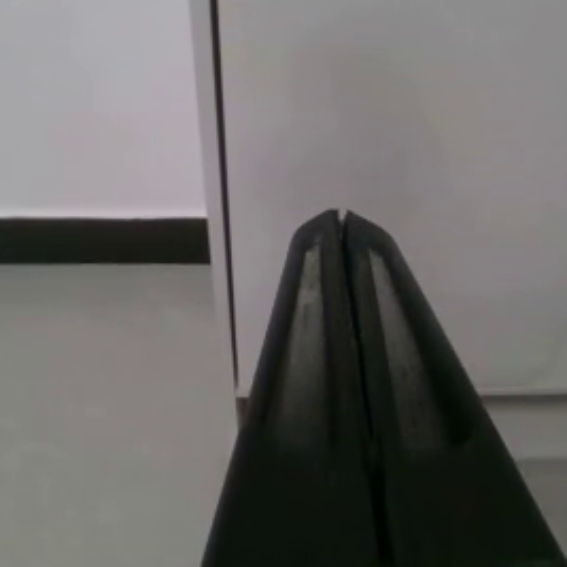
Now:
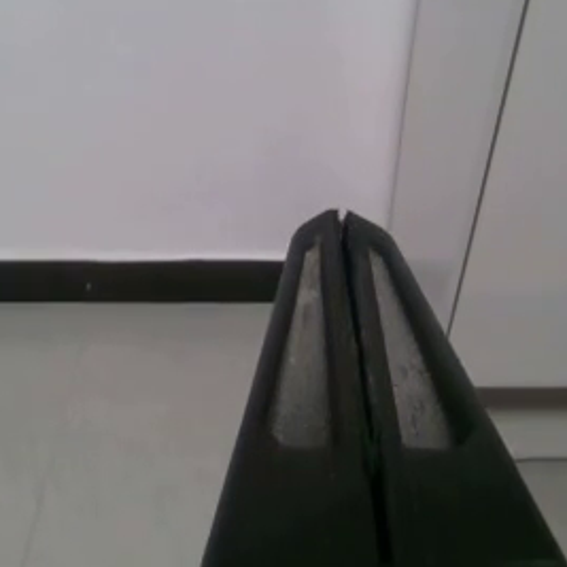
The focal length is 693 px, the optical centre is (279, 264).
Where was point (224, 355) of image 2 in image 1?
[38, 331]
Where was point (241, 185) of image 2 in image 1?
[37, 130]
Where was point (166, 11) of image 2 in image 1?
out of view
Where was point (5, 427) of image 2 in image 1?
out of view
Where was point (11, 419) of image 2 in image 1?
out of view
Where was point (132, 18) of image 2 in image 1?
out of view
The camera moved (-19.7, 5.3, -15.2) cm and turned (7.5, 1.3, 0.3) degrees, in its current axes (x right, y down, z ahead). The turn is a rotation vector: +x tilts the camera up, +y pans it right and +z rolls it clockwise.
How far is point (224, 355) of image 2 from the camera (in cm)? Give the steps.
Same point in image 1: (38, 331)
Lens distortion: small
With the camera's turn undone = (38, 331) rotated by (-7.5, -1.3, -0.3) degrees = (15, 427)
Disparity in x = 15 − 224 = -209 px
Pixels from centre = 15 − 279 = -264 px
Depth = (focal length × move right − pixels from centre × move ahead) / disparity = (693 × (-19.7) − (-264) × (-15.2)) / (-209) = (-13652.1 − 4012.8) / (-209) = -17664.9 / (-209) = 84.5 cm
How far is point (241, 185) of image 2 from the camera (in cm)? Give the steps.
Same point in image 1: (37, 130)
Lens distortion: small
With the camera's turn undone = (37, 130) rotated by (-7.5, -1.3, -0.3) degrees = (23, 223)
Disparity in x = 23 − 241 = -218 px
Pixels from centre = 23 − 279 = -256 px
Depth = (focal length × move right − pixels from centre × move ahead) / disparity = (693 × (-19.7) − (-256) × (-15.2)) / (-218) = (-13652.1 − 3891.2) / (-218) = -17543.3 / (-218) = 80.5 cm
